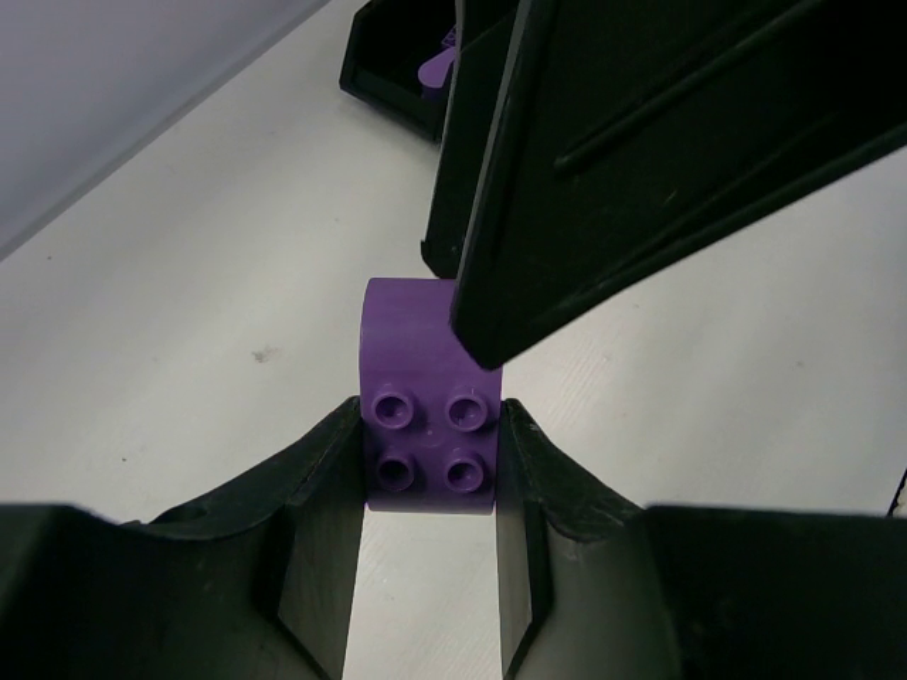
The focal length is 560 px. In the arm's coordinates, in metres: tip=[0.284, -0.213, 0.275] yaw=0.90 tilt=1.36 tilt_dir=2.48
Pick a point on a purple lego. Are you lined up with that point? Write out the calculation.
Purple lego: at (430, 425)
Going straight down, the gripper lands at: (427, 411)
Gap right in the picture ≈ 0.002 m
Gap up in the picture ≈ -0.014 m
Picture right, in the arm's axes = (cos(yaw), sin(yaw)) = (cos(0.90), sin(0.90)) = (0.622, 0.783)
Picture up, in the arm's axes = (-sin(yaw), cos(yaw)) = (-0.783, 0.622)
Move = gap right · picture right + gap up · picture up = 0.002 · (0.622, 0.783) + (-0.014) · (-0.783, 0.622) = (0.012, -0.007) m
New position = tip + move = (0.284, -0.213) + (0.012, -0.007) = (0.296, -0.220) m
Length of the move = √(0.012² + (-0.007)²) = 0.014 m
Lined up (within 0.02 m)? 0.014 < 0.02, so yes
